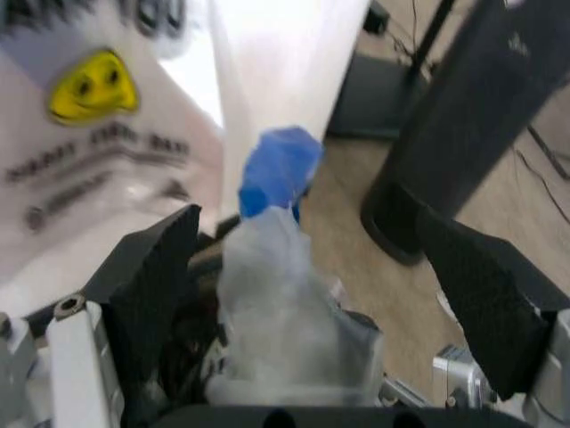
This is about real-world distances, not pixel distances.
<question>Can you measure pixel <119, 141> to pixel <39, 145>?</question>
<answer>about 8.9 centimetres</answer>
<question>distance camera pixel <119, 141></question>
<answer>about 39.2 centimetres</answer>
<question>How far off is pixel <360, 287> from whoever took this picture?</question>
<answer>about 75.6 centimetres</answer>
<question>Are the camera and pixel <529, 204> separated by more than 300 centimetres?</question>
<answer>no</answer>
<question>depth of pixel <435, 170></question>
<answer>about 69.0 centimetres</answer>
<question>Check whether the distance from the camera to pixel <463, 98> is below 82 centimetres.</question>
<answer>yes</answer>
